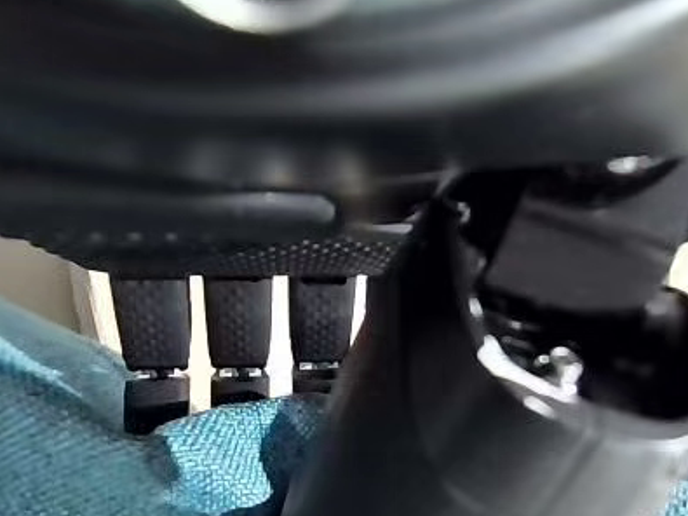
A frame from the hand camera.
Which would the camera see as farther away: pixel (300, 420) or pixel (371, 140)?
pixel (300, 420)
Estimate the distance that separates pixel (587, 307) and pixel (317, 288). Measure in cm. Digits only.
6
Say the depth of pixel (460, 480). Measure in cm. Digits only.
7
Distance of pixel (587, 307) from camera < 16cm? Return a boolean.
True
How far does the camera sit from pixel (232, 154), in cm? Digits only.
6
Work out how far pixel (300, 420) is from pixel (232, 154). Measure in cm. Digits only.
6
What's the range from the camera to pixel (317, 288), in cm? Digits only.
12
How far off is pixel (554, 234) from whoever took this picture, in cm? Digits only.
7
